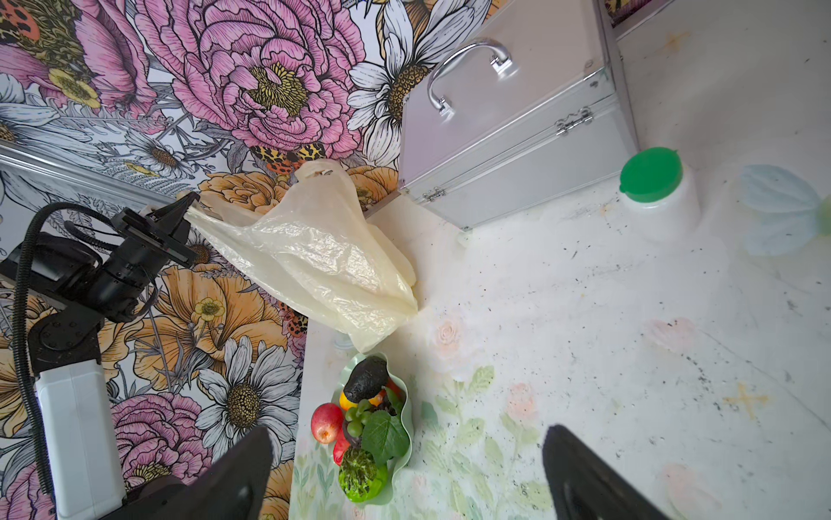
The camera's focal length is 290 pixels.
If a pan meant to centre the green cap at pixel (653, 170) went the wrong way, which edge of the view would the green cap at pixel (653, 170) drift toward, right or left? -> Right
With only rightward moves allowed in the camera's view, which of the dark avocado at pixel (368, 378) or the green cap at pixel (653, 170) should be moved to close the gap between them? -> The dark avocado
